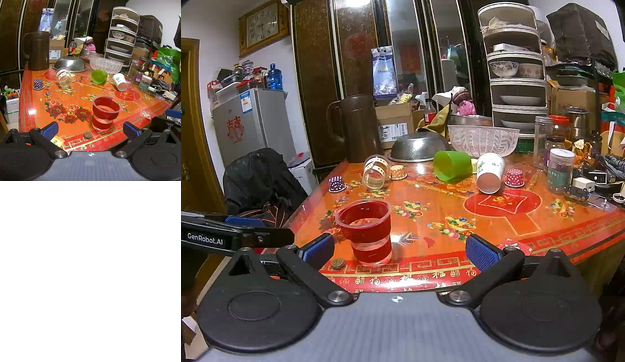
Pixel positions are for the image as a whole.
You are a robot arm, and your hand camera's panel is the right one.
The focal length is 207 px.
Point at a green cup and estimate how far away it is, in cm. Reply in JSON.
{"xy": [452, 166], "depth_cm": 46.6}
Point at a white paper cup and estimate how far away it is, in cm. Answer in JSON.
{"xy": [489, 173], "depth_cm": 37.9}
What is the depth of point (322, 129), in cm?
131.5
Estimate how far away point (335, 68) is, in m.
1.16
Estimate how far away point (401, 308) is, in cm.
5.2
